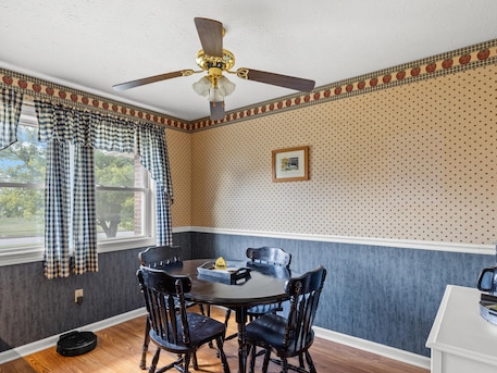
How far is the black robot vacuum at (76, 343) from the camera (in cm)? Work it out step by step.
Opposite edges: (56, 345), (97, 341)
Actual size ~ 37.2 cm
Size in pixels = sqrt((97 - 56)**2 + (345 - 341)**2) = 41 px
Focal length ~ 310 px
Depth = focal length * actual size / size in pixels = 310 * 37.2 / 41 = 281.3 cm
